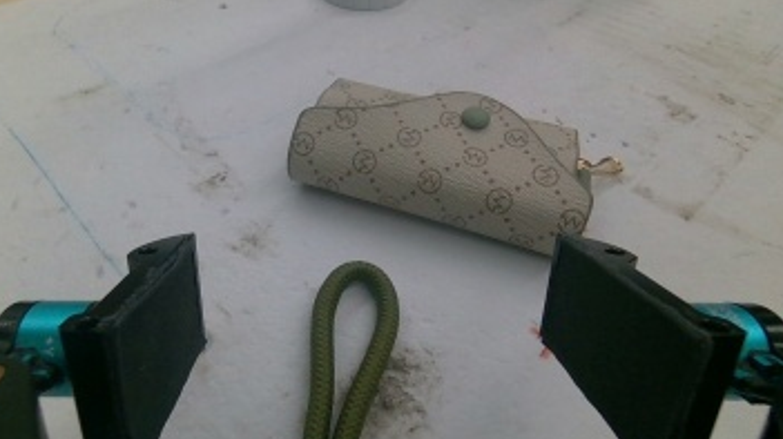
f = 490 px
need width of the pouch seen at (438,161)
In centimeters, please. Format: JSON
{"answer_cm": 5}
